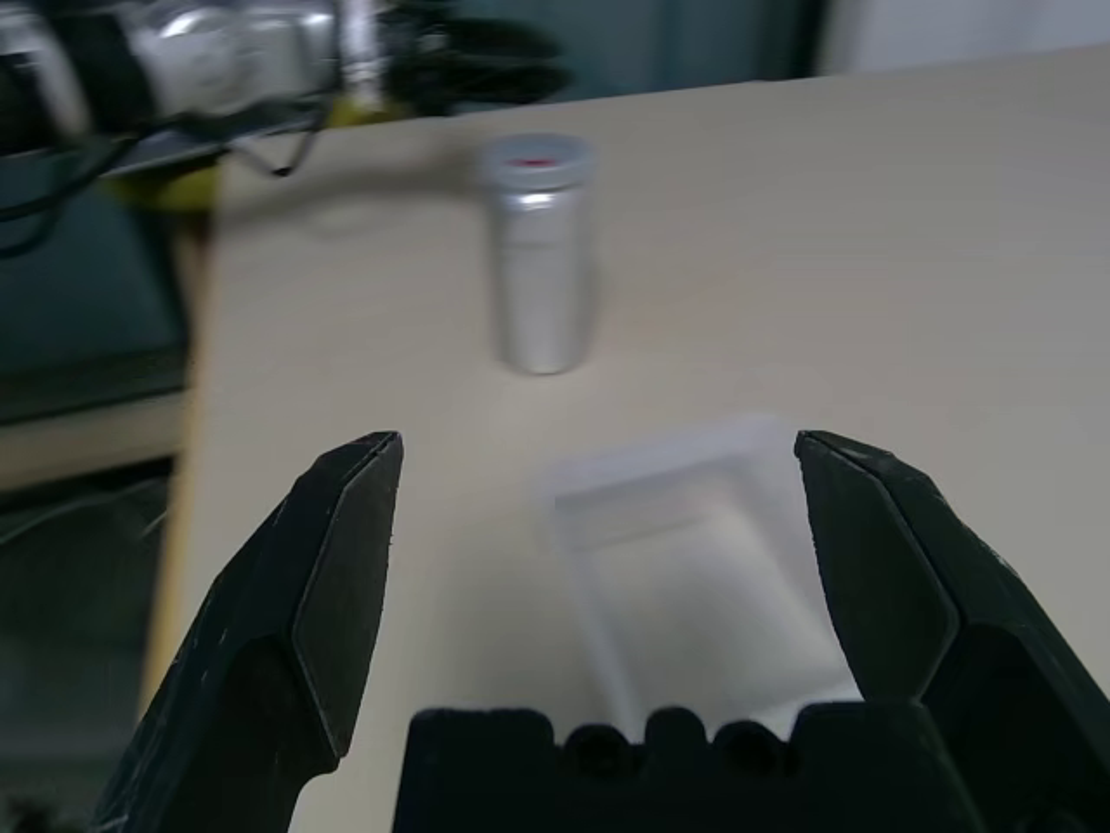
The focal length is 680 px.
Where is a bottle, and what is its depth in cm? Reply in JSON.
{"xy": [540, 252], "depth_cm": 33.2}
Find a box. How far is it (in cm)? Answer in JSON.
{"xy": [694, 556], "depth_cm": 26.5}
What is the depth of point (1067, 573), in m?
0.252
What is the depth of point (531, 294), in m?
0.346
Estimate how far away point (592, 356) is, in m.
0.380
